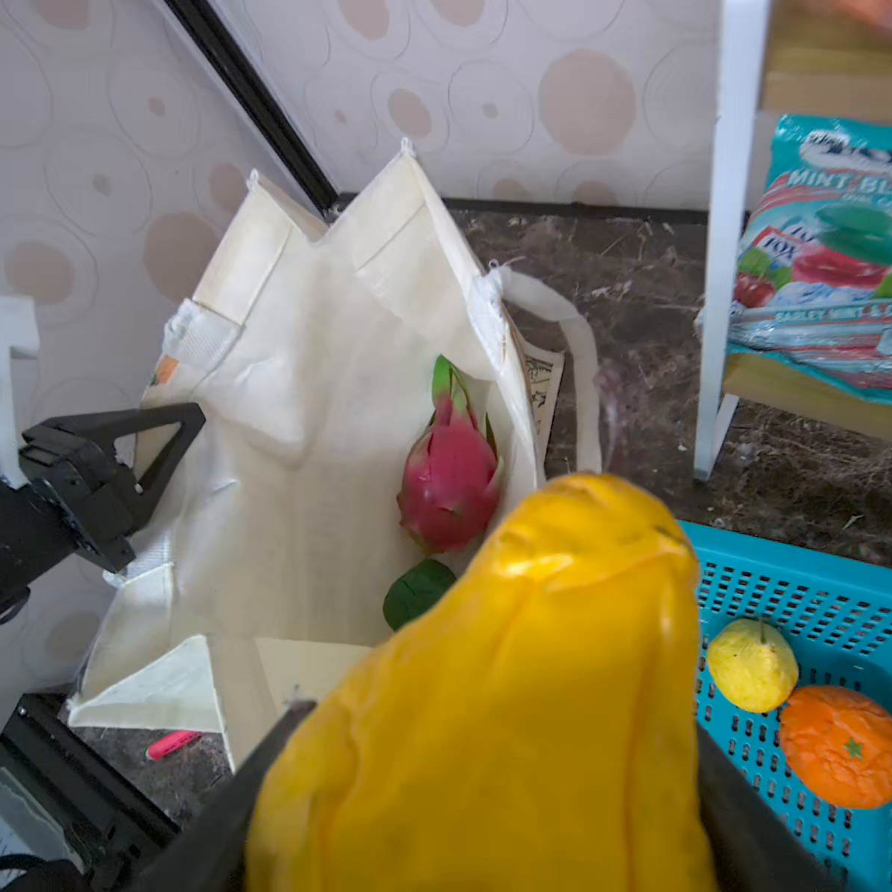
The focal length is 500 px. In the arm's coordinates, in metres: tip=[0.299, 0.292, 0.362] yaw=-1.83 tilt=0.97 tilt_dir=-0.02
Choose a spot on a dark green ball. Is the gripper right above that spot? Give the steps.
Dark green ball: pixel (417, 592)
Spot straight below the gripper: (630, 712)
Offset right in the picture: about -0.150 m
Offset up in the picture: about 0.082 m
Picture right, in the arm's axes = (cos(yaw), sin(yaw)) = (cos(-1.83), sin(-1.83)) = (-0.256, -0.967)
Picture up, in the arm's axes = (-sin(yaw), cos(yaw)) = (0.967, -0.256)
Move = offset right * picture right + offset up * picture up = -0.150 * (-0.256, -0.967) + 0.082 * (0.967, -0.256) = (0.118, 0.124) m
Goal = tip + move = (0.299, 0.292) + (0.118, 0.124) = (0.417, 0.416) m
Distance to move = sqrt(0.118^2 + 0.124^2) = 0.171 m
Lined up (within 0.02 m)? 0.171 >= 0.02, so no
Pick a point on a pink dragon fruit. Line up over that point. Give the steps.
Pink dragon fruit: pixel (449, 478)
Spot straight below the gripper: (630, 712)
Offset right in the picture: about -0.117 m
Offset up in the picture: about 0.164 m
Picture right, in the arm's axes = (cos(yaw), sin(yaw)) = (cos(-1.83), sin(-1.83)) = (-0.256, -0.967)
Picture up, in the arm's axes = (-sin(yaw), cos(yaw)) = (0.967, -0.256)
Move = offset right * picture right + offset up * picture up = -0.117 * (-0.256, -0.967) + 0.164 * (0.967, -0.256) = (0.189, 0.071) m
Goal = tip + move = (0.299, 0.292) + (0.189, 0.071) = (0.488, 0.363) m
Distance to move = sqrt(0.189^2 + 0.071^2) = 0.202 m
Lined up before the move (within 0.02 m)? 0.202 >= 0.02, so no
